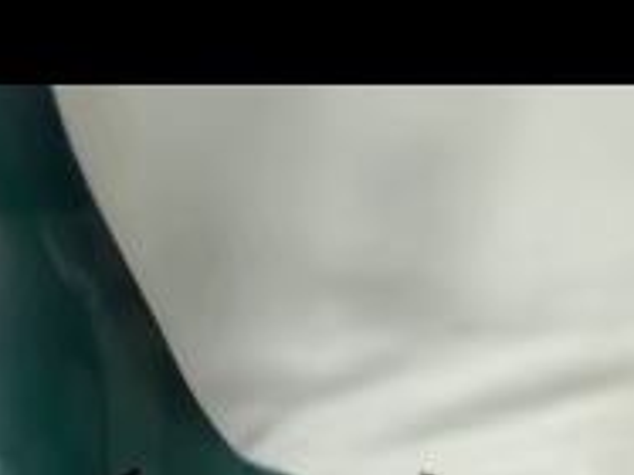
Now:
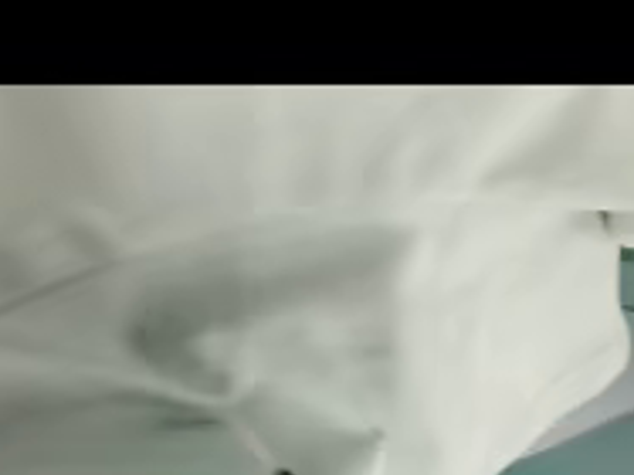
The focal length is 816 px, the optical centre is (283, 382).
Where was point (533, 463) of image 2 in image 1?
out of view
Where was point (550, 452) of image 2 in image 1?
out of view
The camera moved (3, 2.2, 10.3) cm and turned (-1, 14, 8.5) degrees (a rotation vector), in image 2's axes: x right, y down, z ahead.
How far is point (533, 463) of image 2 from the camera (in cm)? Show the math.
Match in image 1: out of view, so can't triangulate
Depth by eye ≈ 35.3 cm
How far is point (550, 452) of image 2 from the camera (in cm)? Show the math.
Match in image 1: out of view, so can't triangulate
Depth by eye ≈ 35.6 cm
